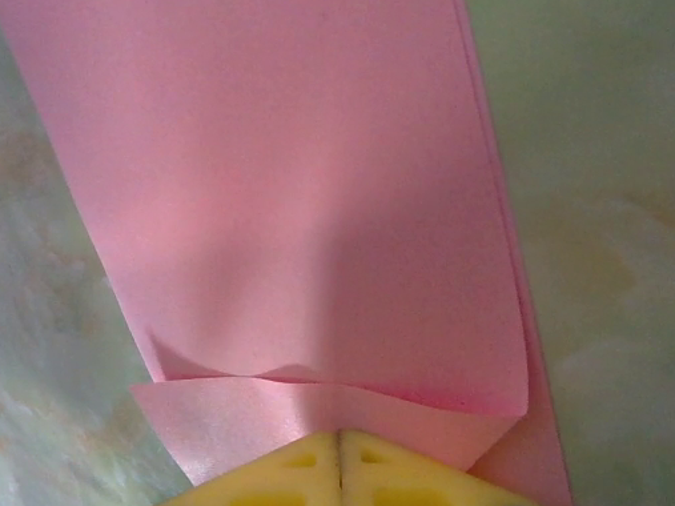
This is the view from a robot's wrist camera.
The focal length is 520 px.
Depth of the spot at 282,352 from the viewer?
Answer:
Depth: 9.6 cm.
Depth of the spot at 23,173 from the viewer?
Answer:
Depth: 14.0 cm.
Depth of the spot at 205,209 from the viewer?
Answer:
Depth: 9.4 cm.
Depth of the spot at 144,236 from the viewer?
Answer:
Depth: 11.1 cm.
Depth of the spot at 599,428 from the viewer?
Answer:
Depth: 6.3 cm.
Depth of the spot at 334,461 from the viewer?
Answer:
Depth: 7.8 cm.
